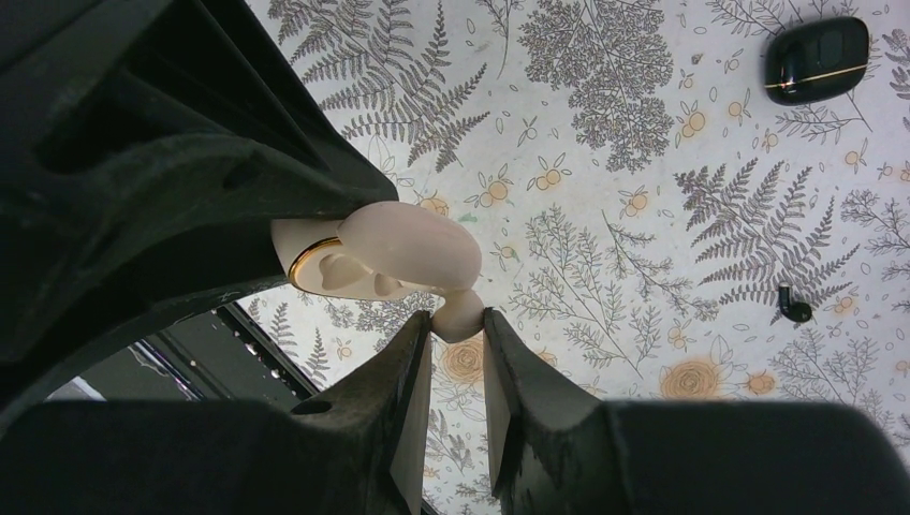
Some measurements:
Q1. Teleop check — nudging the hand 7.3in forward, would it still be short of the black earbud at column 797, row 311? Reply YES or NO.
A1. NO

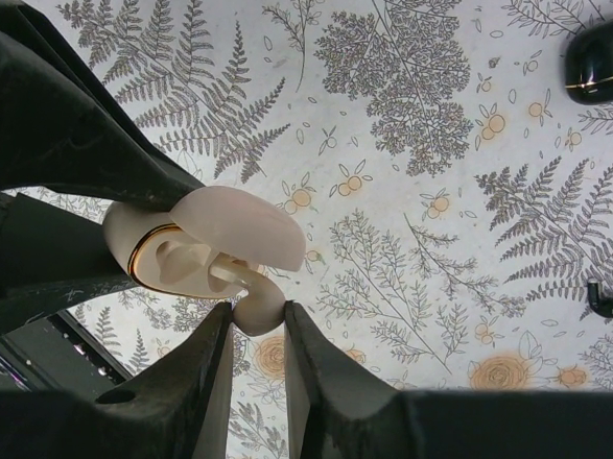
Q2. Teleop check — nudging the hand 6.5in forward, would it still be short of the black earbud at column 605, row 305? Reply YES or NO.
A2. NO

